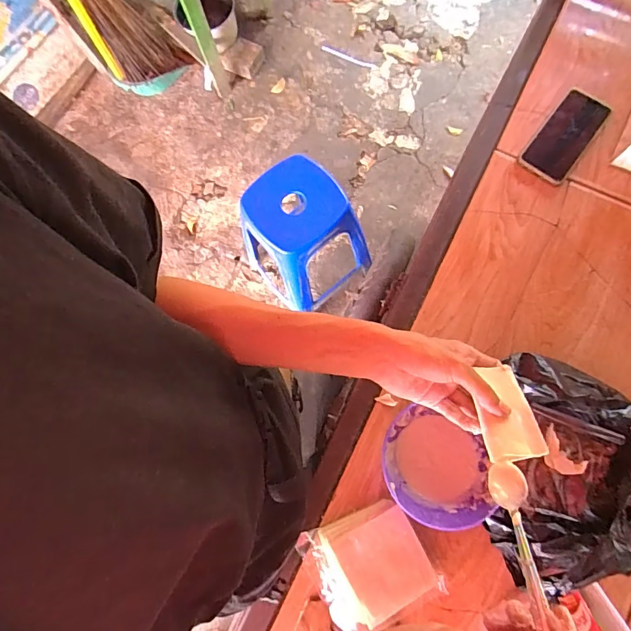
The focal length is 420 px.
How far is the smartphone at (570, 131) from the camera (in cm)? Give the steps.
Edges: (592, 98), (538, 174)
Physical size across the view ≈ 14.9 cm
Size in the image = √((592 - 538)² + (174 - 98)²) = 93 px
Depth = focal length × physical size / size in the image = 420 × 14.9 / 93 = 67.3 cm
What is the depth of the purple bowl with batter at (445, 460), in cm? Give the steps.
Edges: (432, 412), (433, 529)
Physical size across the view ≈ 15.2 cm
Size in the image = √((433 - 432)² + (529 - 412)²) = 117 px
Depth = focal length × physical size / size in the image = 420 × 15.2 / 117 = 54.6 cm
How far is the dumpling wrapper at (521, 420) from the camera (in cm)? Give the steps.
Edges: (489, 367), (520, 461)
Physical size across the view ≈ 9.5 cm
Size in the image = √((520 - 489)² + (461 - 367)²) = 99 px
Depth = focal length × physical size / size in the image = 420 × 9.5 / 99 = 40.3 cm
